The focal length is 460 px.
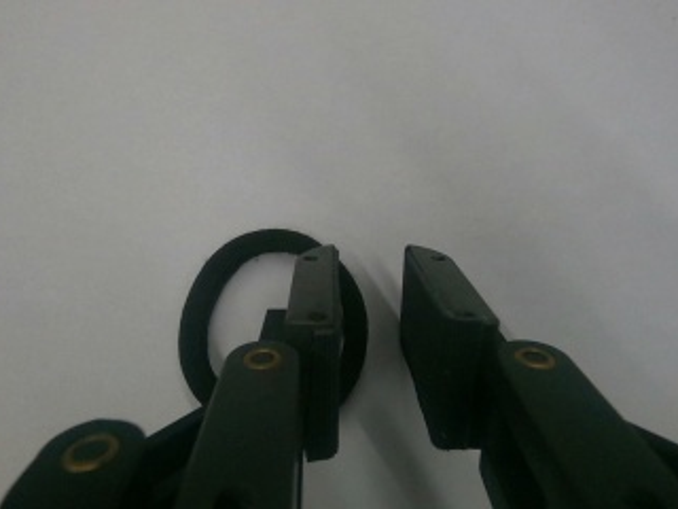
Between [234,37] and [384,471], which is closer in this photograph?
[384,471]

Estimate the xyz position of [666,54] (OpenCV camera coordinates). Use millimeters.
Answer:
(90, -55, 129)

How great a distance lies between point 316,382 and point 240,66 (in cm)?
9.7

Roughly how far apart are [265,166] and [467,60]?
0.06 meters

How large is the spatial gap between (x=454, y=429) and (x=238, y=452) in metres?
0.04

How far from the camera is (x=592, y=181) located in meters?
0.12

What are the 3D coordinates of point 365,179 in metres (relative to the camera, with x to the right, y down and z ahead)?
(0.007, -0.019, 0.119)

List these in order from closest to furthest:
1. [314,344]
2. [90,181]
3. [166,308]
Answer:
[314,344] → [166,308] → [90,181]

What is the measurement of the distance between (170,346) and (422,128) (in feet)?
0.27

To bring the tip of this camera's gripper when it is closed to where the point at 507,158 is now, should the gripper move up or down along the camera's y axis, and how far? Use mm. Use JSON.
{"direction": "up", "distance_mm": 31}

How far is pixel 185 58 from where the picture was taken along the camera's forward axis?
129mm

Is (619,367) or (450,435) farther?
(619,367)

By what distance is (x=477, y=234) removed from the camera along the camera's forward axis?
11.4cm

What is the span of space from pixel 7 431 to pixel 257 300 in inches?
2.63

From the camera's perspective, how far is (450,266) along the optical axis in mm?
84

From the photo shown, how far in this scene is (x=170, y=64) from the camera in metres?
0.13

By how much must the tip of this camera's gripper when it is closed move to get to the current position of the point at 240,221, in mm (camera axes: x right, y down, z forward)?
(-29, -15, 3)

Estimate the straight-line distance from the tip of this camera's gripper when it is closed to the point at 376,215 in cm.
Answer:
1.7

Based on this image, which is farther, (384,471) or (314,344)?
(384,471)

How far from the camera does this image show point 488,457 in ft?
0.23

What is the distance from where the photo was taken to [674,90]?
0.13m

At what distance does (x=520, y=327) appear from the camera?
0.11 metres

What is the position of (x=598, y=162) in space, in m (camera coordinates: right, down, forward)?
(0.066, -0.024, 0.120)

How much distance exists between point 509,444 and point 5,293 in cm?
11.7

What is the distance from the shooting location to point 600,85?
0.415 feet

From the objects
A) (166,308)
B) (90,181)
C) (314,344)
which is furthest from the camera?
(90,181)

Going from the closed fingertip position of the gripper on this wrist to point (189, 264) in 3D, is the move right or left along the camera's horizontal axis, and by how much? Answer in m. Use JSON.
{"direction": "left", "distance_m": 0.040}
